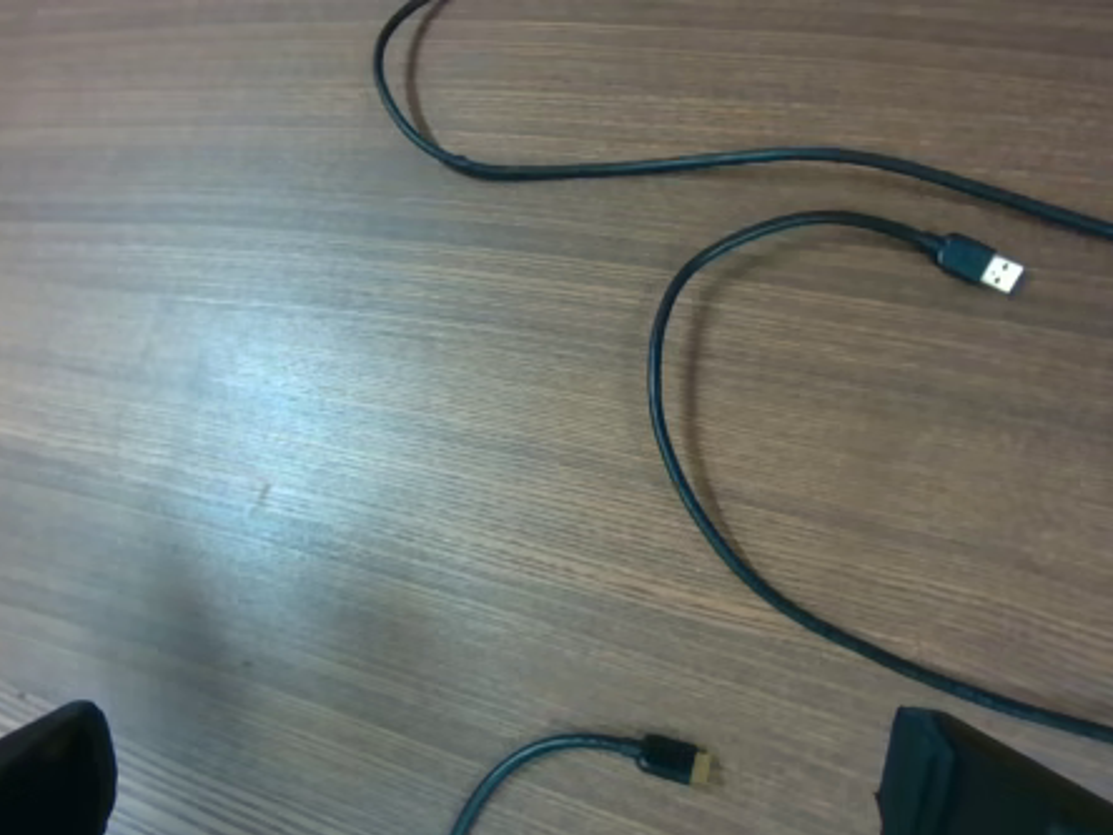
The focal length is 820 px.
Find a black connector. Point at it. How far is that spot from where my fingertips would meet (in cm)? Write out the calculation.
Where the fingertips would meet: pixel (508, 748), depth ~ 9.5 cm
Black connector: pixel (673, 761), depth ~ 31.8 cm
Forward = object depth - fingertip depth = 31.8 - 9.5 = 22.3 cm
Right of the fingertips ~ 6.4 cm
Down from the fingertips ~ 8.7 cm
Distance = sqrt(forward**2 + right**2 + down**2) = sqrt(22.3**2 + 6.4**2 + 8.7**2) = 24.8 cm
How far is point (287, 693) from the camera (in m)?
0.375
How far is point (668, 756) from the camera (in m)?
0.319
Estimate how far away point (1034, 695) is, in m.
0.295
